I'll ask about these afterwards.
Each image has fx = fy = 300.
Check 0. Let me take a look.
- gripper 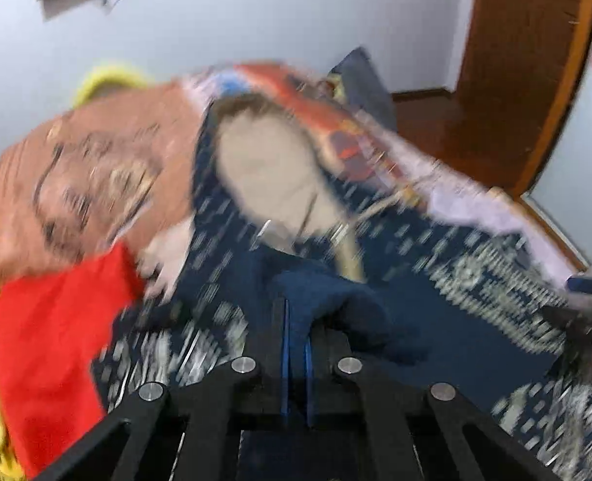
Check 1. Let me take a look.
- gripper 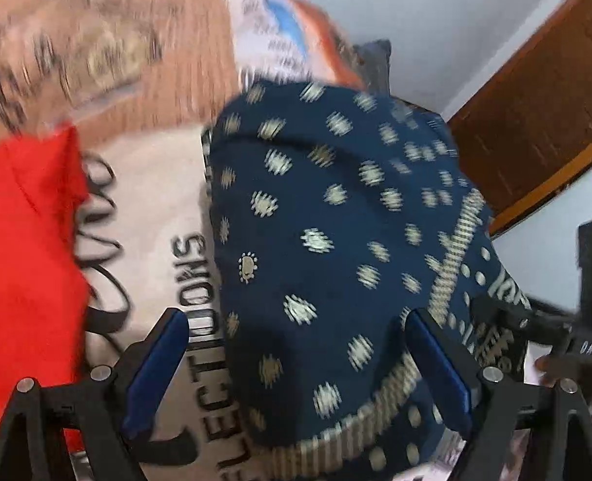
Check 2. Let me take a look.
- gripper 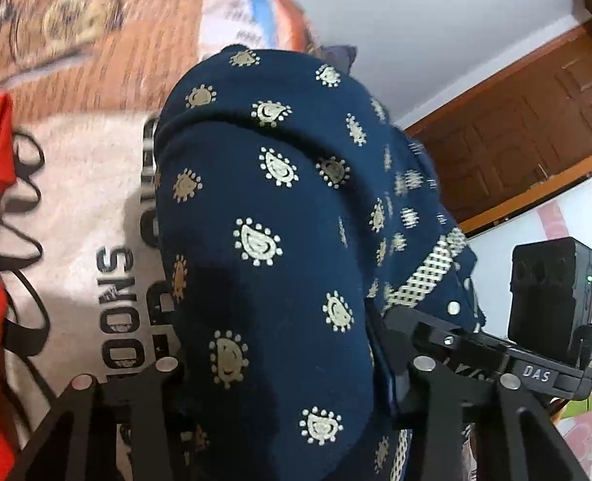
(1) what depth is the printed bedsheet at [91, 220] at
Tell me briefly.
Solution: About 6.1 inches.
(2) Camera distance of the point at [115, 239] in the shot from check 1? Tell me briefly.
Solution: Depth: 7.4 inches.
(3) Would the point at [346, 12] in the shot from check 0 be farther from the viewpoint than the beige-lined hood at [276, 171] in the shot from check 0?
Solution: Yes.
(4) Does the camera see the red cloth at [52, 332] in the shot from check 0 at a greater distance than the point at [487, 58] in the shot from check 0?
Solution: No.
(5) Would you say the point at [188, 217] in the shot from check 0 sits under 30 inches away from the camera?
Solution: Yes.
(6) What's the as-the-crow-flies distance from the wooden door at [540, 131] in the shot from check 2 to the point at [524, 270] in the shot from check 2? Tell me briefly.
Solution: Just about 71.3 inches.
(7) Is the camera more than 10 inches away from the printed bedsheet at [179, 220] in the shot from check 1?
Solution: No.
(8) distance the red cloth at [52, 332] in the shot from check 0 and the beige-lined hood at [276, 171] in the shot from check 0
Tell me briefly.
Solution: 12.6 inches or so.
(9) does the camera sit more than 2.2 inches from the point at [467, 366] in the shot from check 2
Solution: Yes.
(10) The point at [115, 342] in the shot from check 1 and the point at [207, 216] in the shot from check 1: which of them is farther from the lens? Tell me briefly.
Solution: The point at [207, 216] in the shot from check 1, it's more distant.
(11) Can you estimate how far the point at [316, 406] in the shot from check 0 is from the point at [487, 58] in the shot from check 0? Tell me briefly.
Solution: Approximately 83.1 inches.
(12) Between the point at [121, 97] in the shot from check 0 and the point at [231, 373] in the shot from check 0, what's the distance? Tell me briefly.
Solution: 23.5 inches or so.
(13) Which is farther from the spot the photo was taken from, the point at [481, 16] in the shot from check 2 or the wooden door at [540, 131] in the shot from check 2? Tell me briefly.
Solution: Looks like the wooden door at [540, 131] in the shot from check 2.
